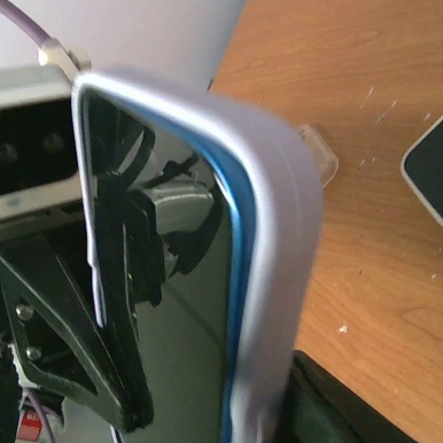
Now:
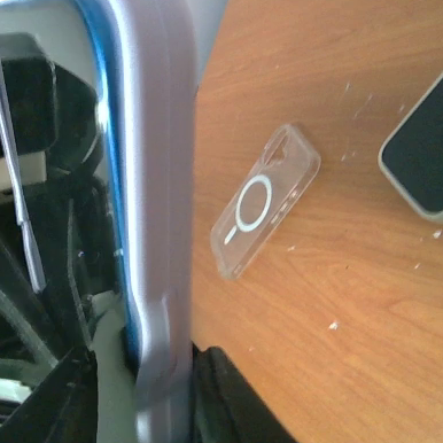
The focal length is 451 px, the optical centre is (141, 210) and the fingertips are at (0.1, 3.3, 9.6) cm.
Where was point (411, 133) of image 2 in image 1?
[436, 143]
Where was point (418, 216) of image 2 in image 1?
[439, 226]
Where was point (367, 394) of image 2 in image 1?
[375, 398]
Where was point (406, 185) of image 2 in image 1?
[428, 195]
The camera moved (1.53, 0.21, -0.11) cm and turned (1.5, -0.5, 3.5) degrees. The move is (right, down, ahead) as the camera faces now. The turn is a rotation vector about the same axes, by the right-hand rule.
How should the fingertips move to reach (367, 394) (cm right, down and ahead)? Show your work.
In image 1: (375, 398)
Lens distortion: small
Corrected for the turn = (375, 398) rotated by (-1.5, 0.5, -3.5) degrees = (394, 398)
Disparity in x = 394 − 367 = 27 px
Pixels from centre = 394 − 141 = 253 px
Depth = (focal length × move right − pixels from centre × move ahead) ÷ disparity = (451 × 1.53 − 253 × (-0.11)) ÷ 27 = (690.03 − (-27.83)) ÷ 27 = 717.86 ÷ 27 = 26.6 cm
Right of the camera ≈ 13.5 cm
Down from the camera ≈ 11.0 cm
Offset = (right, down, depth) − fingertips = (13.5, 11.0, 26.6) − (0.1, 3.3, 9.6) = (13.4, 7.7, 17.0) cm
Between the fingers? no
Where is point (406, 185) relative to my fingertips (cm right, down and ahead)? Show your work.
In image 1: (428, 195)
Lens distortion: small
Corrected for the turn = (428, 195) rotated by (-1.5, 0.5, -3.5) degrees = (432, 189)
Disparity in x = 432 − 406 = 26 px
Pixels from centre = 432 − 141 = 291 px
Depth = (focal length × move right − pixels from centre × move ahead) ÷ disparity = (451 × 1.53 − 291 × (-0.11)) ÷ 26 = (690.03 − (-32.01)) ÷ 26 = 722.04 ÷ 26 = 27.8 cm
Right of the camera ≈ 16.5 cm
Down from the camera ≈ -1.6 cm
Offset = (right, down, depth) − fingertips = (16.5, -1.6, 27.8) − (0.1, 3.3, 9.6) = (16.4, -4.9, 18.2) cm
Between the fingers? no
